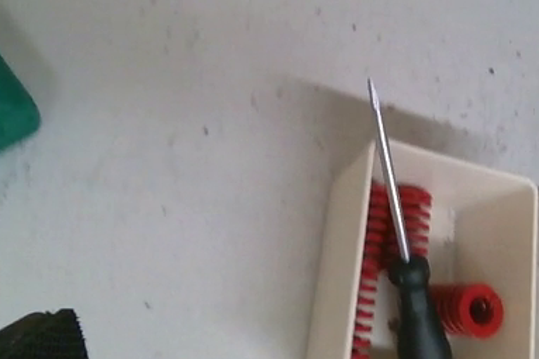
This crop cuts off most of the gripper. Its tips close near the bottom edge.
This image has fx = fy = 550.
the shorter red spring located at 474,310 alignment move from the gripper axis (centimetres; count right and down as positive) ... 8.4, 14.7
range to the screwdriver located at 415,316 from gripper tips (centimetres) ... 21.7
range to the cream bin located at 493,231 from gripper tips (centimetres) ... 26.0
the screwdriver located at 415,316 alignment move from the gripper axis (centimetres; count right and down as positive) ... 4.7, 13.8
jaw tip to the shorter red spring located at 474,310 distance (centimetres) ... 24.4
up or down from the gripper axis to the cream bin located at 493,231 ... down
